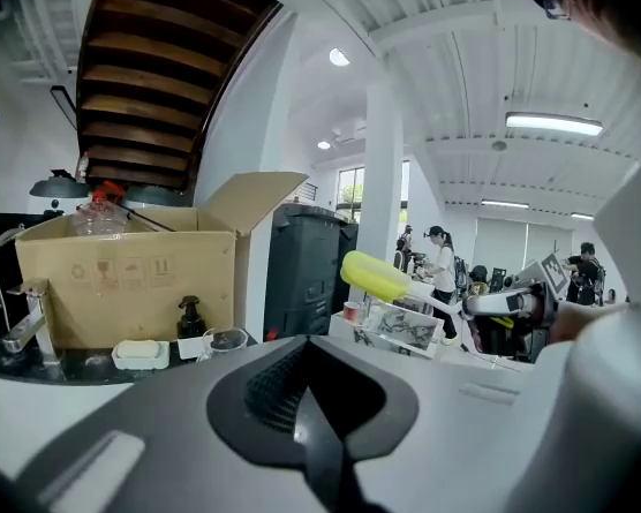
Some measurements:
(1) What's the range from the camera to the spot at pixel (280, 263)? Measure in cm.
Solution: Approximately 91.9 cm
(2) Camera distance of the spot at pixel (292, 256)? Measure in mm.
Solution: Approximately 910 mm
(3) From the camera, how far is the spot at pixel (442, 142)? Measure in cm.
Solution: Approximately 208.7 cm
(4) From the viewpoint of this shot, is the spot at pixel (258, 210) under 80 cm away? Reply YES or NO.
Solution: YES
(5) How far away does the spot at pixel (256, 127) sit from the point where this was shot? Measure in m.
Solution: Approximately 0.676 m
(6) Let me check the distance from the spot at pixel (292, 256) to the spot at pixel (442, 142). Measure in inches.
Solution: Approximately 113.9 in
